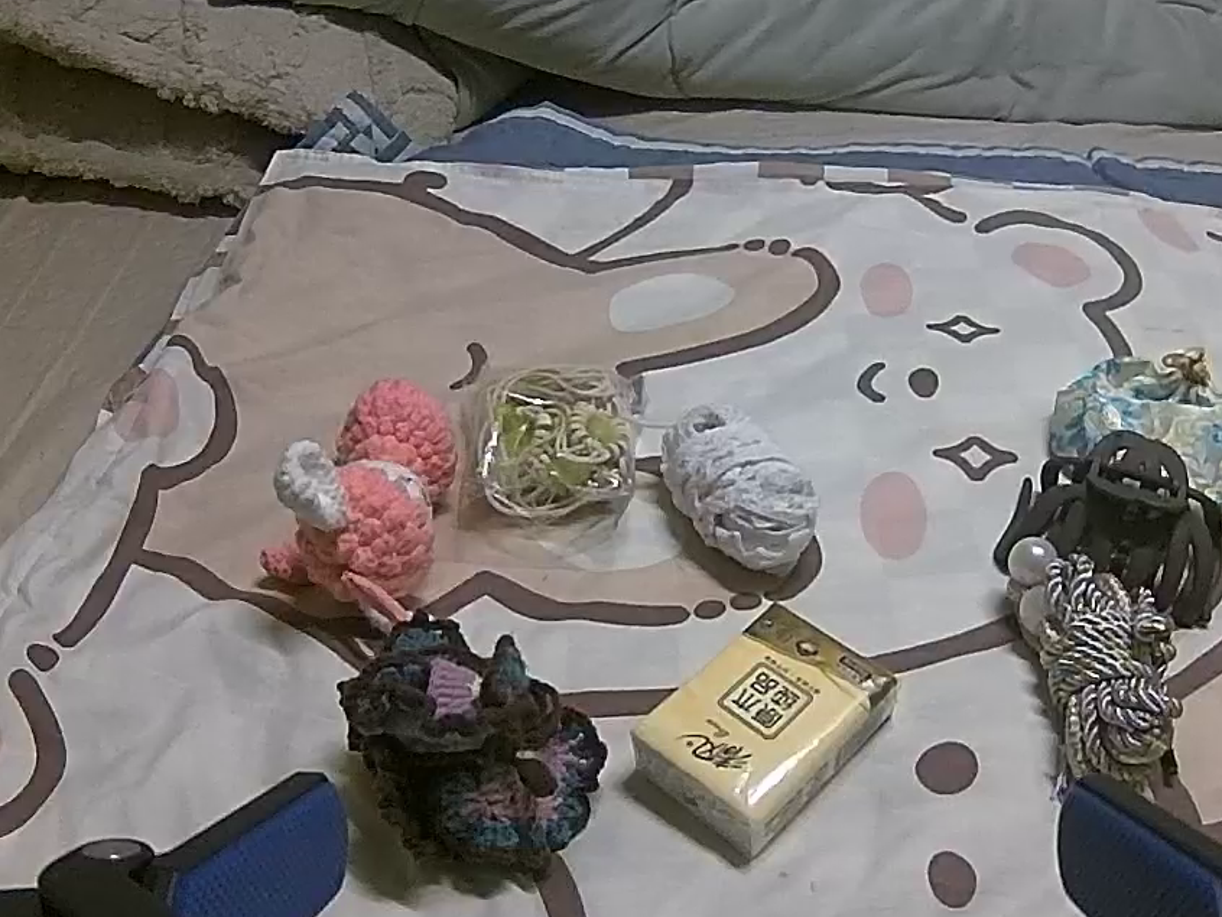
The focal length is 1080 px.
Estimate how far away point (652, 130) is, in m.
0.78
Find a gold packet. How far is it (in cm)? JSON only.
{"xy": [757, 732], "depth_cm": 34.1}
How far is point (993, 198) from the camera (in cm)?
63.3
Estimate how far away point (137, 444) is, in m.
0.45
